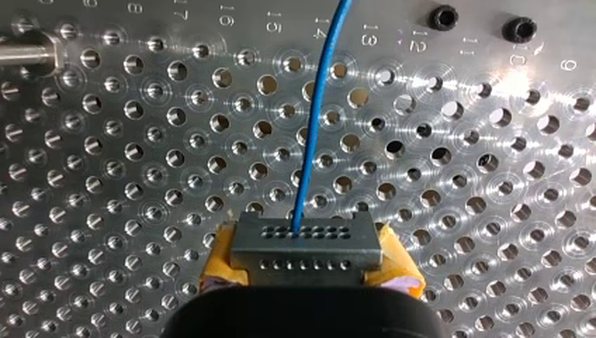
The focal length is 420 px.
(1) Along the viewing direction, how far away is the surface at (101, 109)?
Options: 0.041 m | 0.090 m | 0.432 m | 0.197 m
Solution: 0.197 m
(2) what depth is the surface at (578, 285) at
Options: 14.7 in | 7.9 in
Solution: 7.9 in
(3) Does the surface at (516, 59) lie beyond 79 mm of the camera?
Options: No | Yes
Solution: Yes
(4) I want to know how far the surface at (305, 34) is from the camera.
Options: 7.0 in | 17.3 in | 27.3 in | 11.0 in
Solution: 7.0 in
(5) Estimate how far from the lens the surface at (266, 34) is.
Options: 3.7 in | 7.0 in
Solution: 7.0 in
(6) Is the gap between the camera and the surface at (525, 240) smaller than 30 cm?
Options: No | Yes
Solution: Yes
